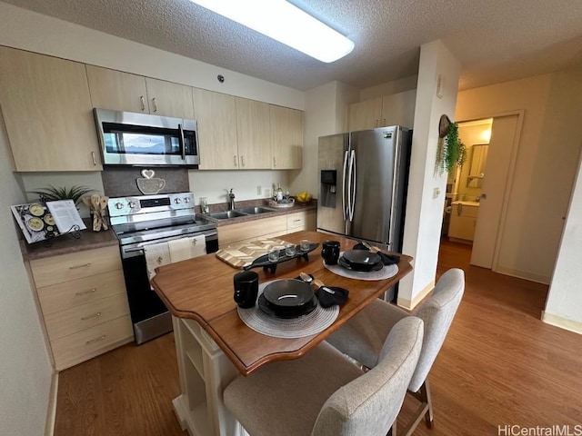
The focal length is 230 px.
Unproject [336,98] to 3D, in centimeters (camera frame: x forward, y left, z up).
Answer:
(286, -55, 146)

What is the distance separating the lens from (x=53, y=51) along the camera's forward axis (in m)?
1.65

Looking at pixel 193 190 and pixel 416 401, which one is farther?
pixel 193 190

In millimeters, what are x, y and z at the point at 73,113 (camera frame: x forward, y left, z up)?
(1750, 1626, 778)

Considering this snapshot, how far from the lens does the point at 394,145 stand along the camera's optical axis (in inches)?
83.4

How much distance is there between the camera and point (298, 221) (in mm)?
3041

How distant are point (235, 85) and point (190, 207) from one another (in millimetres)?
1437

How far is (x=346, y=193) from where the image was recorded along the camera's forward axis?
2490 millimetres

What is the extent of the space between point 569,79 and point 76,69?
15.3 ft

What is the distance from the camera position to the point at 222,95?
2.50 meters

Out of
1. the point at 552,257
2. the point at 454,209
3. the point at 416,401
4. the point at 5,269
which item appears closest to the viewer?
the point at 5,269

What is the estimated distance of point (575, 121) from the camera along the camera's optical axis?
2541 millimetres

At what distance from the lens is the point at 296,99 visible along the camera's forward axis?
3.16 m

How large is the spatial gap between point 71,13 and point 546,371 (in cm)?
414

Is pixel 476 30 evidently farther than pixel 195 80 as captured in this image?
No

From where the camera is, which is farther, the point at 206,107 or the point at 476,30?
the point at 206,107

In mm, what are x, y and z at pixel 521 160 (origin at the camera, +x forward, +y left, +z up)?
(2926, -2878, 721)

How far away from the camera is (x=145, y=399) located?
1489 mm

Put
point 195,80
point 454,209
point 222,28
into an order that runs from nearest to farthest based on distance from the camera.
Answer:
point 222,28
point 195,80
point 454,209

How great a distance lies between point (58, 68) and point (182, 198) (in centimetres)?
128

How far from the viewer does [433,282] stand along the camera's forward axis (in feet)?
9.15

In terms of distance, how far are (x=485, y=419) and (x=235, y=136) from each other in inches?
118

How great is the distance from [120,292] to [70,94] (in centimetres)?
152
